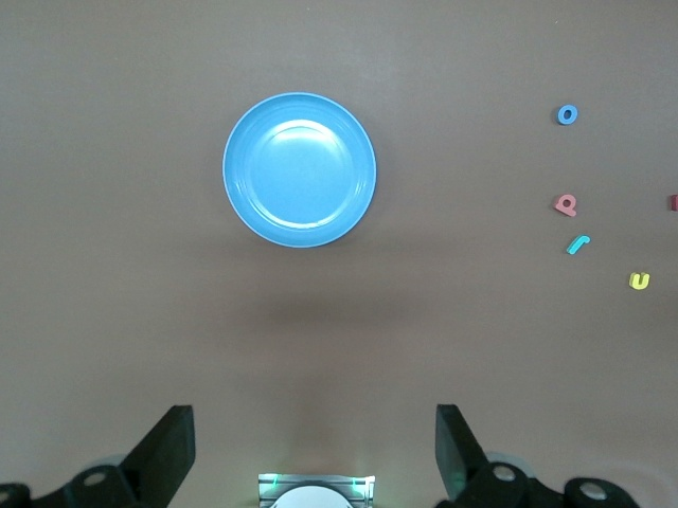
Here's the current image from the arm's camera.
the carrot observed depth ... Carrot not found.
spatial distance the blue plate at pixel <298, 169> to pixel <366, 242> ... 13.7 centimeters.
